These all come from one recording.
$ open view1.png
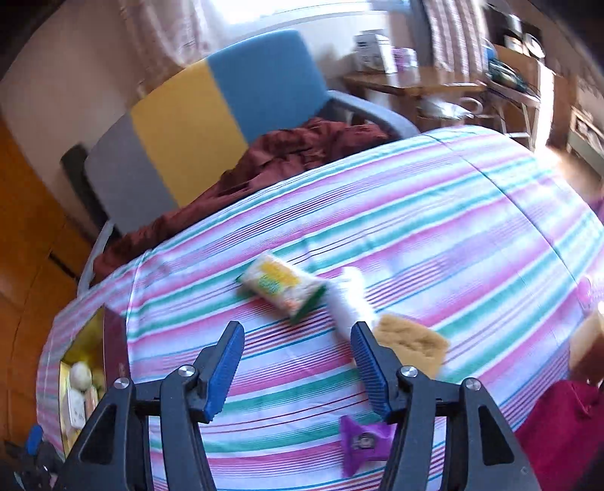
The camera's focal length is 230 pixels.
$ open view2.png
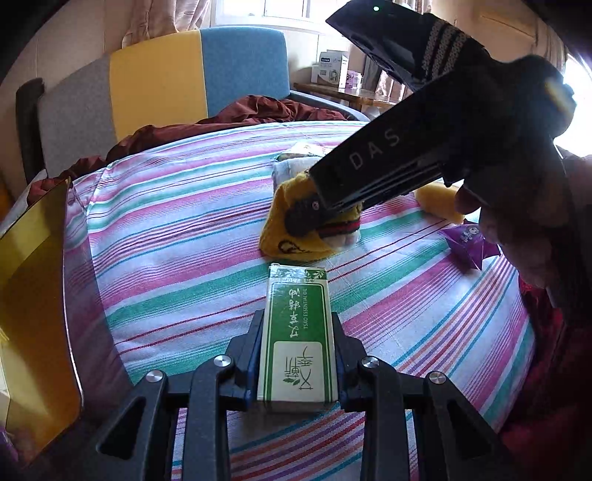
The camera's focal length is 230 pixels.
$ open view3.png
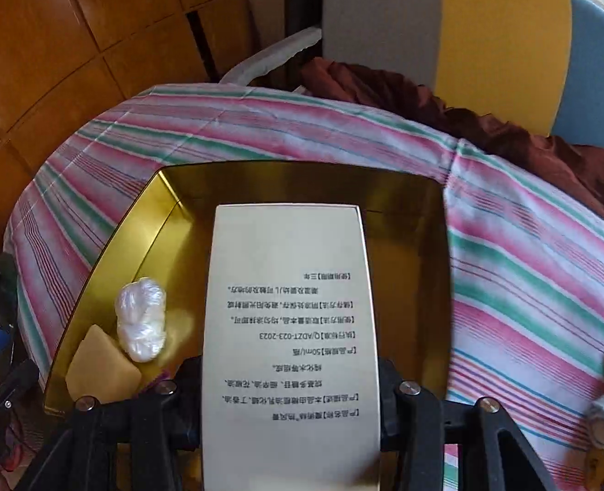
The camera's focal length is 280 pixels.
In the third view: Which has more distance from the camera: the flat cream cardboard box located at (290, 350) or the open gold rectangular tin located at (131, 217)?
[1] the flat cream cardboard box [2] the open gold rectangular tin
[2] the open gold rectangular tin
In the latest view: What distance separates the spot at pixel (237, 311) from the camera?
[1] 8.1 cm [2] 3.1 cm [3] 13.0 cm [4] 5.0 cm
[1] 8.1 cm
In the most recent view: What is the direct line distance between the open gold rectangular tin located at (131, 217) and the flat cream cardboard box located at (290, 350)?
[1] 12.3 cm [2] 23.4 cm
[2] 23.4 cm
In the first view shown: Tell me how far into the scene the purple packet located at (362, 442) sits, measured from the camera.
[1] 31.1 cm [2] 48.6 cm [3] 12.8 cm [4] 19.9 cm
[3] 12.8 cm
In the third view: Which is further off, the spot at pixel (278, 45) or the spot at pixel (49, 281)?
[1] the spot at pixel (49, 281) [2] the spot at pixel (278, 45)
[2] the spot at pixel (278, 45)
